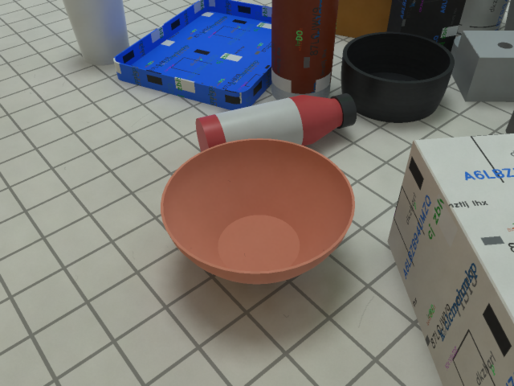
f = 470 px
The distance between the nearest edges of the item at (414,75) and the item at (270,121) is 2.1 cm.
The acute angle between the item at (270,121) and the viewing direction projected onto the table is 70 deg.
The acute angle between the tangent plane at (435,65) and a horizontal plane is 87 deg.
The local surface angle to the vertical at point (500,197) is 90 deg.
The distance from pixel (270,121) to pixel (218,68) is 17.5 cm.
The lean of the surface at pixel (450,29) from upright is 0 deg.
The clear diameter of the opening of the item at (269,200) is 12.1 cm.
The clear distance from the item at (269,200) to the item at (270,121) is 3.1 cm.
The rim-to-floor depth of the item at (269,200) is 4.7 cm.
